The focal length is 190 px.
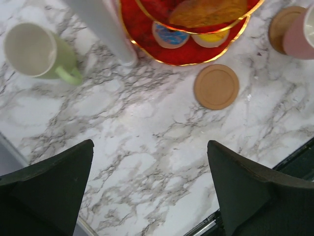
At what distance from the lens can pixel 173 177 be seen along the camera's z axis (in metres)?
0.415

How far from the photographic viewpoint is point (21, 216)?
7.2 centimetres

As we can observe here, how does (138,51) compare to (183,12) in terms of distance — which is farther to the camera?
(138,51)

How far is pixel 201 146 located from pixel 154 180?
0.412 feet

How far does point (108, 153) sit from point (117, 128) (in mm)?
59

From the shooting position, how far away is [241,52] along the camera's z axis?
0.382 meters

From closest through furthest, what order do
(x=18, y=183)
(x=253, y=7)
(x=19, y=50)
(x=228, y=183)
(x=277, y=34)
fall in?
(x=18, y=183) → (x=228, y=183) → (x=253, y=7) → (x=19, y=50) → (x=277, y=34)

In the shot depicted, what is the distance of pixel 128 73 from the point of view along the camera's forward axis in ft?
1.276

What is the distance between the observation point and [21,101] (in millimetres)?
398

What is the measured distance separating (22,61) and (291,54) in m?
0.468

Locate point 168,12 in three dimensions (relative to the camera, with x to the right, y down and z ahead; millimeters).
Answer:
(13, -143, 254)

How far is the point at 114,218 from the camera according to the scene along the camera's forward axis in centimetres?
42.8

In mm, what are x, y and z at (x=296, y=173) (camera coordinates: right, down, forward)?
(296, 114, 410)

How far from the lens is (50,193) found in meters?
0.091

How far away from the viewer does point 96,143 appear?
40.7 cm

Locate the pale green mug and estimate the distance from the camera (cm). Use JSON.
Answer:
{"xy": [37, 51], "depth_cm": 33.9}

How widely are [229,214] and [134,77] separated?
329 millimetres
